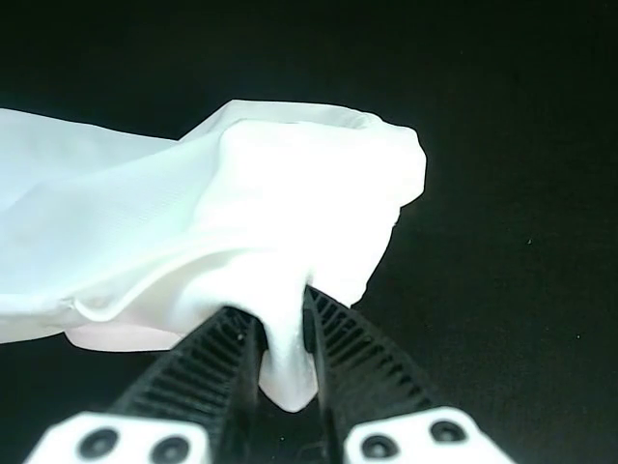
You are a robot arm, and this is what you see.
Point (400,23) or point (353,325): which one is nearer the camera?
It looks like point (353,325) is nearer.

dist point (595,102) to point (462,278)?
Somewhere around 135 mm.

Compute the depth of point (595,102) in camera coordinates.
The camera is 262 mm from point (595,102).

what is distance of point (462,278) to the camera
250 mm from the camera.

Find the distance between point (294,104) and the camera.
That's 232 mm.

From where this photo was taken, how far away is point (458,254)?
That's 250 mm.

